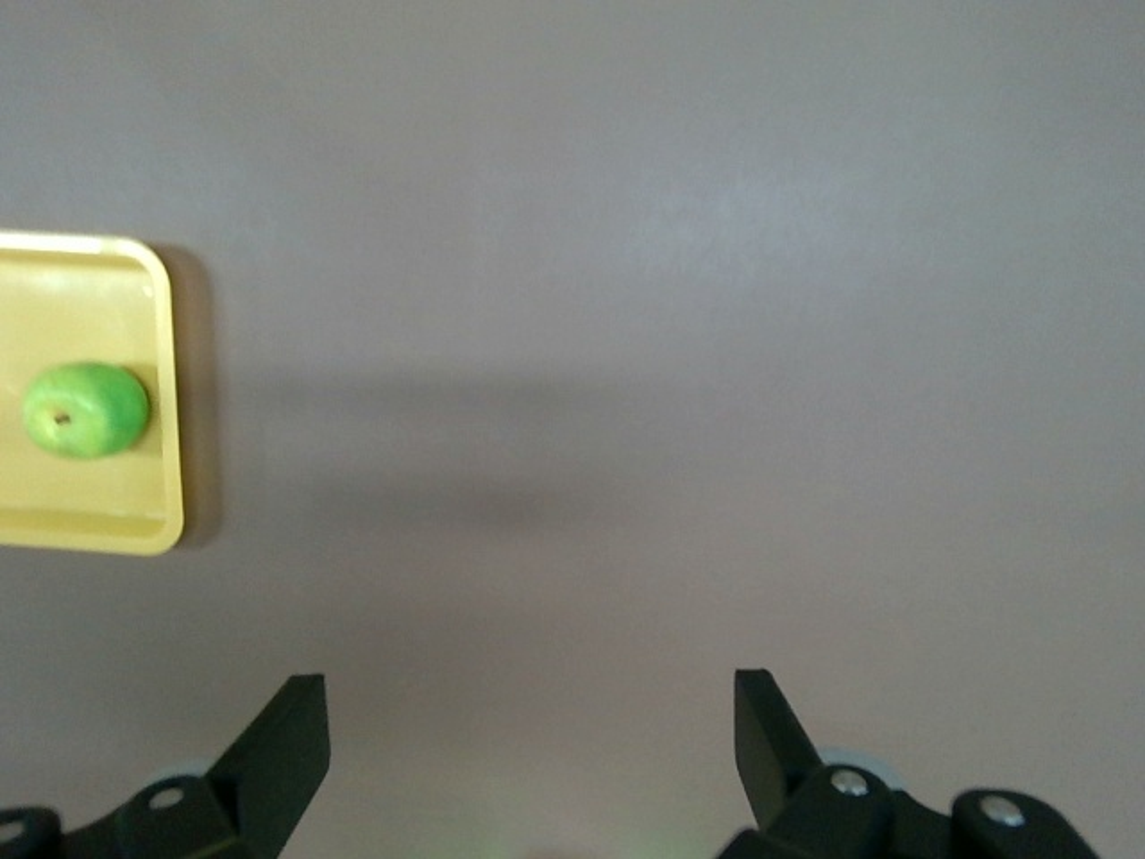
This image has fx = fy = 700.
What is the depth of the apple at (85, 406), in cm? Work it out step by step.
Real size ≈ 7.3 cm
Edge pixels: (81, 364), (91, 457)
Size in the image = √((91 − 81)² + (457 − 364)²) = 94 px
Depth = focal length × real size ÷ size in the image = 700 × 7.3 ÷ 94 = 54.4 cm
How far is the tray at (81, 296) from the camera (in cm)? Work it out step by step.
Real size ≈ 26.3 cm
Edge pixels: (92, 237), (92, 550)
Size in the image = 550 − 237 = 313 px
Depth = focal length × real size ÷ size in the image = 700 × 26.3 ÷ 313 = 58.8 cm
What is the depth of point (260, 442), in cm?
59.5
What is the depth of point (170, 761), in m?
0.67
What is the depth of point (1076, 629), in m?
0.57
